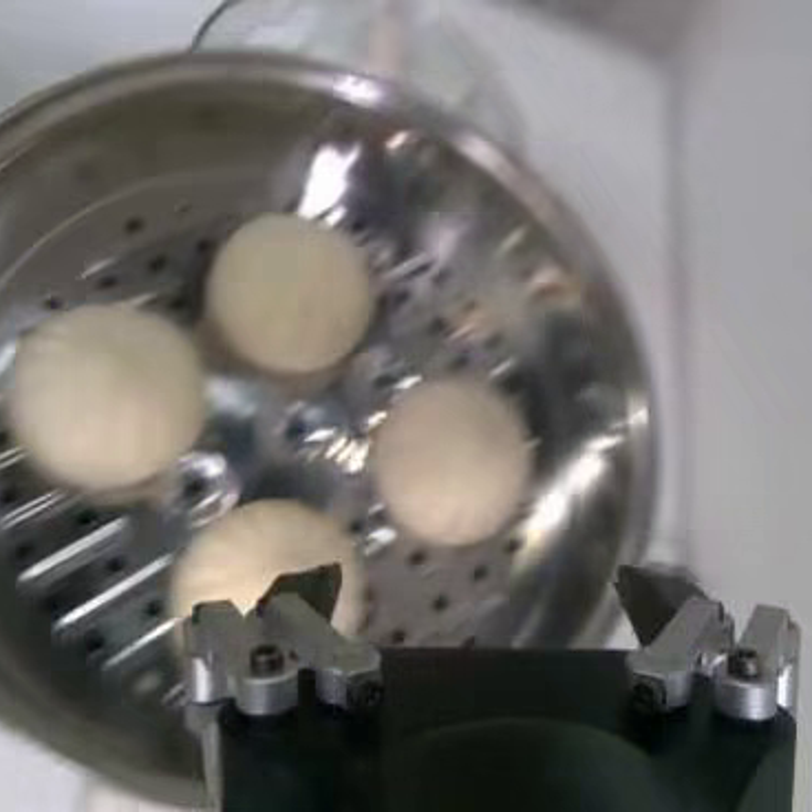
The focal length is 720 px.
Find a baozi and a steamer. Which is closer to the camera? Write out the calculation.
Baozi: at (287, 292), depth ≈ 31.4 cm
Steamer: at (581, 376), depth ≈ 35.6 cm
Compare the depths: 31.4 < 35.6
Closer to the camera: baozi
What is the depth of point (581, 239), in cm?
34.0
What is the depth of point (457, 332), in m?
0.383
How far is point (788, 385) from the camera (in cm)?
61.6
